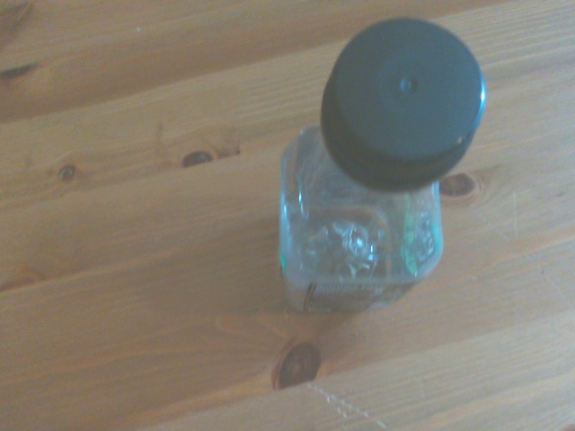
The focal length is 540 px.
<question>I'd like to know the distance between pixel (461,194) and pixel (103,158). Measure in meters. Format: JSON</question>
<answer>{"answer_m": 0.220}</answer>
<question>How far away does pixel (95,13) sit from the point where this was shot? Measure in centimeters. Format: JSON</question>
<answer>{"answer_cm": 36.6}</answer>
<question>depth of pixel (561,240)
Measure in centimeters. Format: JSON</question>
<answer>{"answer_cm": 32.3}</answer>
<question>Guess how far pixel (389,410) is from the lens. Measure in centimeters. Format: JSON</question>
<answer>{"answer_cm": 30.0}</answer>
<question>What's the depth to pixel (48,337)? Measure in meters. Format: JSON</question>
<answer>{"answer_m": 0.311}</answer>
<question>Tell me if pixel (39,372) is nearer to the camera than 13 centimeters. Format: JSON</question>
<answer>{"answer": false}</answer>
